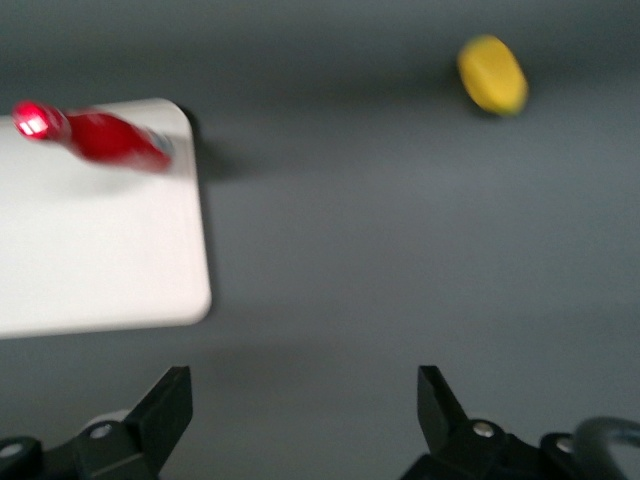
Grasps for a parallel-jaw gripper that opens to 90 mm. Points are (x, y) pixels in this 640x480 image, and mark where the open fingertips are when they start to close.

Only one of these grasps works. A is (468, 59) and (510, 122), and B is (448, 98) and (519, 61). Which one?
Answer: B

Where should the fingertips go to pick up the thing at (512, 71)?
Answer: [[454, 104], [518, 61]]

